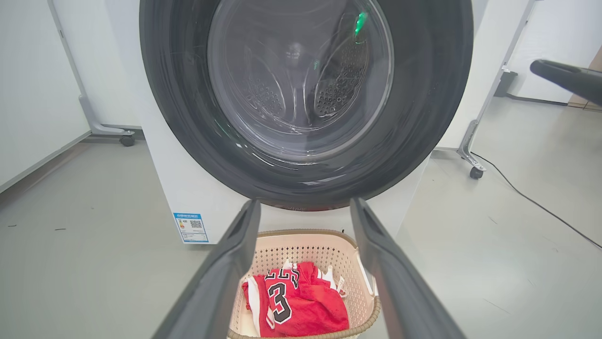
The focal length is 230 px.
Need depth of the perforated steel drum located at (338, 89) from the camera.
Somewhere near 42.1 cm.

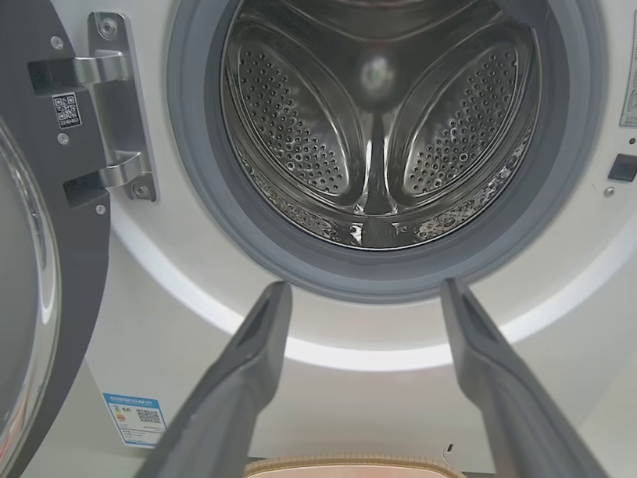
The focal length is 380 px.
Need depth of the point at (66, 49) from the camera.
Somewhere near 24.6 cm.

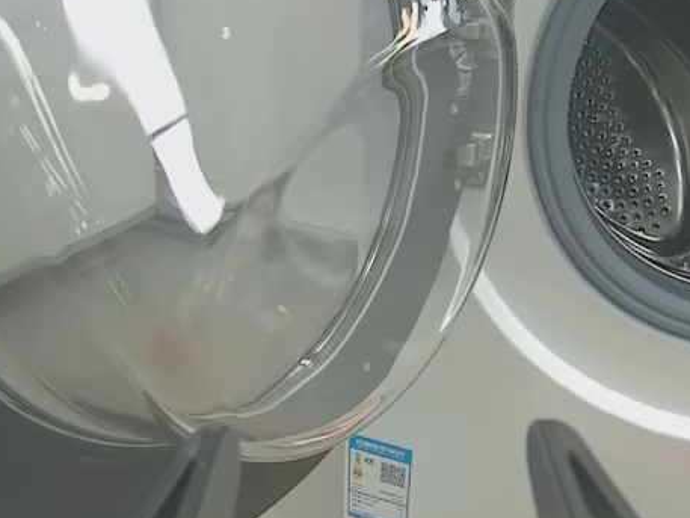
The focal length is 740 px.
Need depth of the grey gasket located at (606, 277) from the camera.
Somewhere near 59.8 cm.

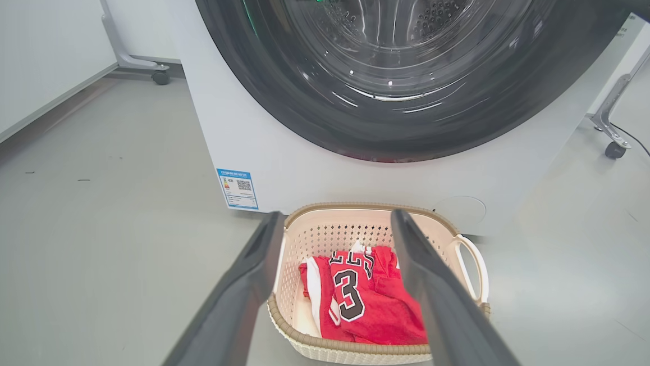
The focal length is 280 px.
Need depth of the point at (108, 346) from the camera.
Somewhere near 38.1 cm.

